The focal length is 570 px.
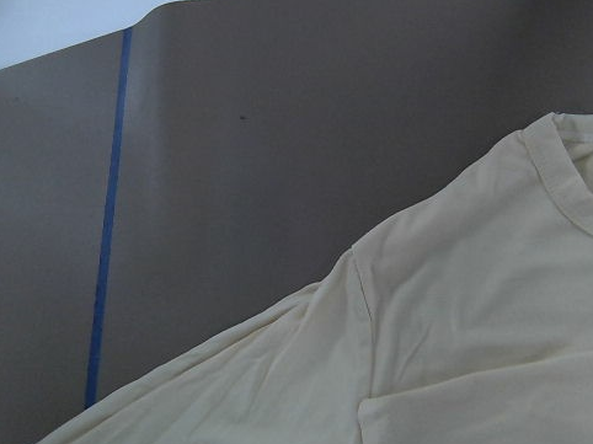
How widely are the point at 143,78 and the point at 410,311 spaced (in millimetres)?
304

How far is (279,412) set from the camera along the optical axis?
34.6 cm

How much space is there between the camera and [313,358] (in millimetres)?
347

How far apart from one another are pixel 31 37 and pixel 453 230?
650 millimetres

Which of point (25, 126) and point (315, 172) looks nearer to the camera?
point (315, 172)

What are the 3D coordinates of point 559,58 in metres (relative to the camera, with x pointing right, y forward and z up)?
(0.155, 0.333, 0.097)

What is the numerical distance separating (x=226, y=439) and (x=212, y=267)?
0.114m

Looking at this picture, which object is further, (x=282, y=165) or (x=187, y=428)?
(x=282, y=165)

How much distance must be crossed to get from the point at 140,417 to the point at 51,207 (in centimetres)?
20.5

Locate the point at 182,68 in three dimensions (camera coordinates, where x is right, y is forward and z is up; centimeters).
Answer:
(-9.3, 46.7, 12.6)

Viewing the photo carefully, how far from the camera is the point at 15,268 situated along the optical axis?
1.597 feet

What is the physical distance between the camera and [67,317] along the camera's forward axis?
1.464 feet

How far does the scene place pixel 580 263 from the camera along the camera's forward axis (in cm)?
29.7

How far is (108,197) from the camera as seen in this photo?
18.22 inches

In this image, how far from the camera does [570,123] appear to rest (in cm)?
31.9

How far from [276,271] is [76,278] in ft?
0.581

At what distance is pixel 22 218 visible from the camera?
501 mm

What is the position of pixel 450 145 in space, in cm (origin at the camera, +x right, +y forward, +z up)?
(9.5, 34.8, 4.7)

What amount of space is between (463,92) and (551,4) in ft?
0.244

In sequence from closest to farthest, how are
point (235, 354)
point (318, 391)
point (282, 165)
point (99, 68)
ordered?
point (318, 391), point (235, 354), point (282, 165), point (99, 68)

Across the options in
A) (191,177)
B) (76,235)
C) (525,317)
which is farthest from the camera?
(76,235)

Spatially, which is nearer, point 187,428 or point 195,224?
point 187,428

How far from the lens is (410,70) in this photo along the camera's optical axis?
1.229ft
